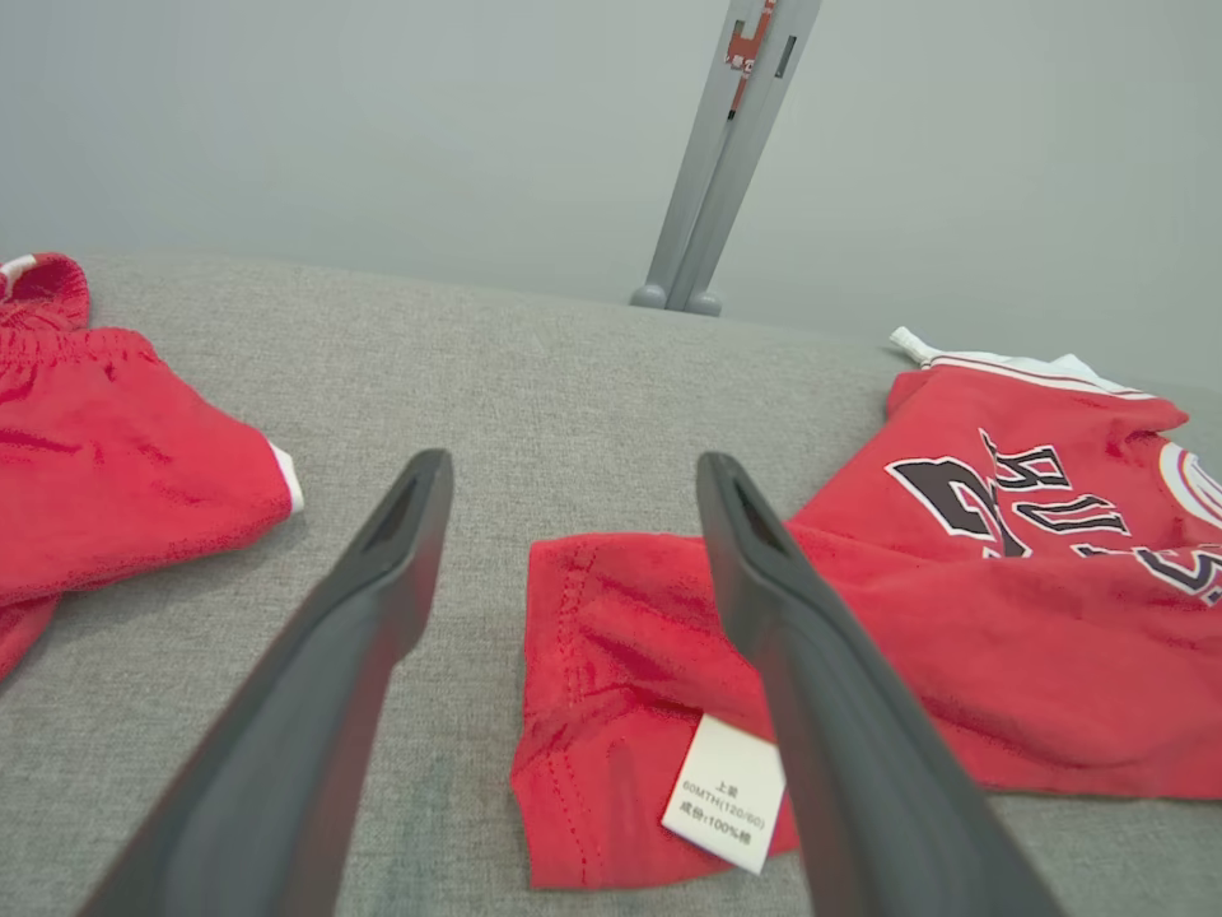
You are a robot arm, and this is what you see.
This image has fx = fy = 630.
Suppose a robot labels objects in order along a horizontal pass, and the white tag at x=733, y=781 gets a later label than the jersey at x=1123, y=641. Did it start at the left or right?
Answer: Right.
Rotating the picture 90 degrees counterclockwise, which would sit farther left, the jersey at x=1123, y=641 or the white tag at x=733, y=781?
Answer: The jersey.
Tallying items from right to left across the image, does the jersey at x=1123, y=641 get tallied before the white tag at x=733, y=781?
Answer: Yes.
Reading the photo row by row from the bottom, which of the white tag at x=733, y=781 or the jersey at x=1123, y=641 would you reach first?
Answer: The white tag.
